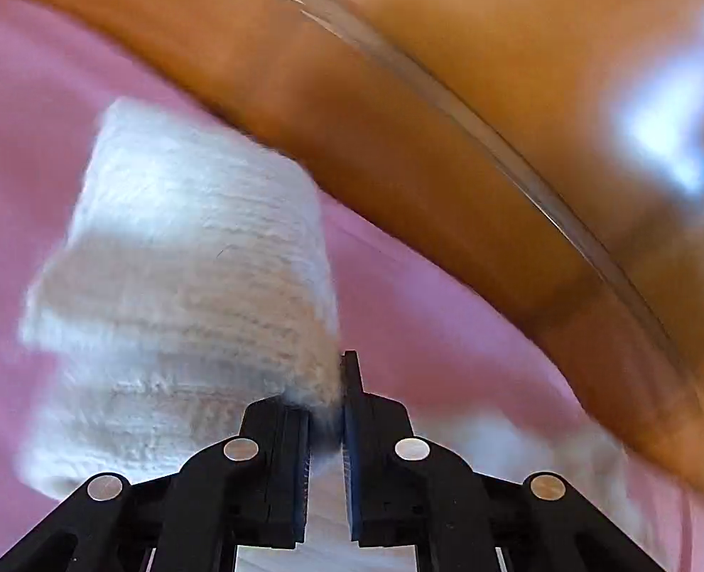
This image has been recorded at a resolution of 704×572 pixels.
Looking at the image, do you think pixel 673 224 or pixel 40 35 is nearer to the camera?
pixel 40 35

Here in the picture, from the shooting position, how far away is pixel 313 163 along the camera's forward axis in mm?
365

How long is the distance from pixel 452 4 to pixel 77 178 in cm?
28.7

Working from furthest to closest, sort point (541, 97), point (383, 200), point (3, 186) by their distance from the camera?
point (383, 200) > point (541, 97) > point (3, 186)

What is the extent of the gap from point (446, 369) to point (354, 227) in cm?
13.7

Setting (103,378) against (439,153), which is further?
(439,153)

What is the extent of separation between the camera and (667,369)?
0.502m

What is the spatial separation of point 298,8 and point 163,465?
0.309 m

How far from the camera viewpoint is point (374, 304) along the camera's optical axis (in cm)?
32.8

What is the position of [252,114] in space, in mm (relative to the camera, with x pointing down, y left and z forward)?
(-142, 82, 337)

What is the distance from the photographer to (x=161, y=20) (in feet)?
0.934

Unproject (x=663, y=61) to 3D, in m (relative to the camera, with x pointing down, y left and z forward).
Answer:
(-0.178, -0.268, 0.261)

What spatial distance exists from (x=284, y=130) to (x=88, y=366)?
0.277 m

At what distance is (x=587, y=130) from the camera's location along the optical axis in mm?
318

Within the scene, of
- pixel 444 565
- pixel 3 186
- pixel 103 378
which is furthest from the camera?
pixel 3 186

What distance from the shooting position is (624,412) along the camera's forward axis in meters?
0.558

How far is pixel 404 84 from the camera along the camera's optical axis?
313mm

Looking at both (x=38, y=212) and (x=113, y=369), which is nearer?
(x=113, y=369)

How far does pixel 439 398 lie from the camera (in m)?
0.316

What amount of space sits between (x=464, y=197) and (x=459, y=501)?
13.42 inches

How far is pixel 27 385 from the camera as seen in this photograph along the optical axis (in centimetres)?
15.4

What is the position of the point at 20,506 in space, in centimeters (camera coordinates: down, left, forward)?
(9.6, 13.2, 12.4)

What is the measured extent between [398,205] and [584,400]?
40.1cm
